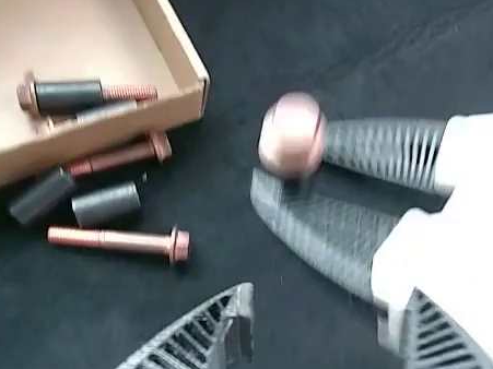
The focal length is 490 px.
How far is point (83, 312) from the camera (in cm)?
28.5
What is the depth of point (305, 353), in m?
0.292
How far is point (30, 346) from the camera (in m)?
0.272
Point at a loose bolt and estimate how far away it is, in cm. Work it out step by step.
Position in the image: (118, 241)
Edges: (49, 243), (188, 245)
Size in pixels = √((188 - 49)² + (245 - 243)²) = 139 px
Real size ≈ 8.4 cm
Depth = focal length × real size / size in pixels = 490 × 8.4 / 139 = 29.6 cm
